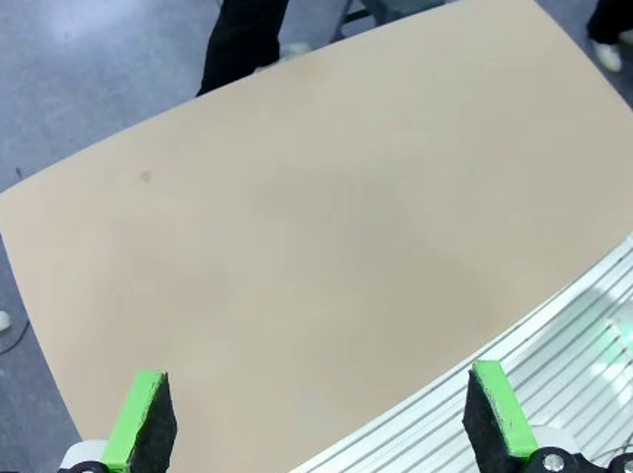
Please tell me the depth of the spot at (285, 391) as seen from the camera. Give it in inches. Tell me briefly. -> The distance between the lens and the spot at (285, 391) is 28.2 inches.
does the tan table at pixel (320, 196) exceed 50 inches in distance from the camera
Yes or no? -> No.
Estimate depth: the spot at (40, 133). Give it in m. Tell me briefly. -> The z-distance from the camera to the spot at (40, 133) is 1.833 metres.
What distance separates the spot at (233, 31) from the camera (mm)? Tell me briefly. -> Seen from the camera, the spot at (233, 31) lies at a depth of 1377 millimetres.
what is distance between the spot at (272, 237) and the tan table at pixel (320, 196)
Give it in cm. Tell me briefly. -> The spot at (272, 237) and the tan table at pixel (320, 196) are 10.3 centimetres apart.
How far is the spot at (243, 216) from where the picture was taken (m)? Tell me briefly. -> From the lens, the spot at (243, 216) is about 0.811 metres away.
